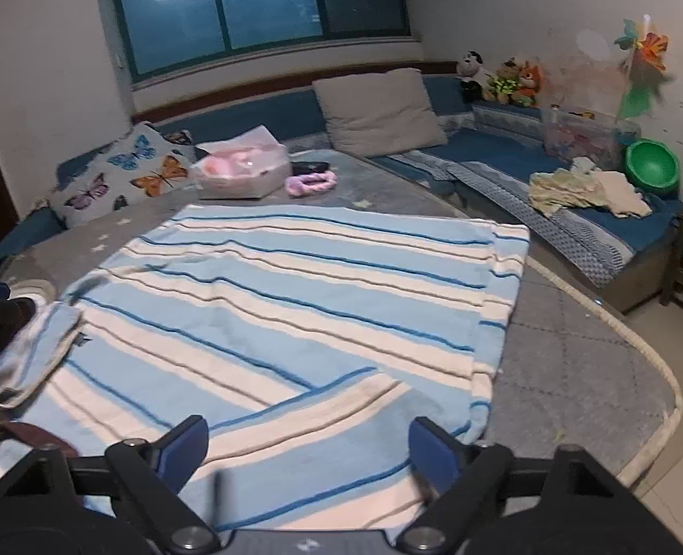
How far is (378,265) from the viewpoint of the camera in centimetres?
31.6

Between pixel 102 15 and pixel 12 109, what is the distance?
2.234ft

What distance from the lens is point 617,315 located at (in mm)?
240

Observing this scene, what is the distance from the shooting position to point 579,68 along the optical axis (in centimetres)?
147.4

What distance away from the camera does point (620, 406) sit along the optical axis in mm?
176

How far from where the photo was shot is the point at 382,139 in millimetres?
1901

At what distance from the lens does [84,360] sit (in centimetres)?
25.3

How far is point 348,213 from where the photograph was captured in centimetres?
41.3

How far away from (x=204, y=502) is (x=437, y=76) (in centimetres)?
238.7

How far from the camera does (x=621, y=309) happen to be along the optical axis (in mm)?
1144

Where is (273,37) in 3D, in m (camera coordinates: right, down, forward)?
(-0.435, -1.712, 2.397)

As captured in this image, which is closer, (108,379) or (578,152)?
(108,379)

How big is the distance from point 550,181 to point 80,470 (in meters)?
1.495

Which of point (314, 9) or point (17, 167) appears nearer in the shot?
point (17, 167)

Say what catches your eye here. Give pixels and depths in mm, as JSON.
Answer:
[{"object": "folded-in sleeve", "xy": [22, 354], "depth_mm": 258}, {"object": "tissue pack", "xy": [244, 167], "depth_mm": 499}, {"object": "grey star-patterned table", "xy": [574, 351], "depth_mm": 218}, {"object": "blue bench", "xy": [510, 158], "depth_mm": 1588}, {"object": "striped sweater", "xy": [308, 303], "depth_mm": 282}, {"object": "grey pillow", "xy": [377, 106], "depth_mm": 1883}]

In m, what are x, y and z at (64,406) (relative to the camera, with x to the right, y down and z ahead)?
(-0.190, 0.084, 0.213)

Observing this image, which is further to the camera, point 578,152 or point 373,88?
point 373,88

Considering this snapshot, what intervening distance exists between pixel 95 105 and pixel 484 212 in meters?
1.899
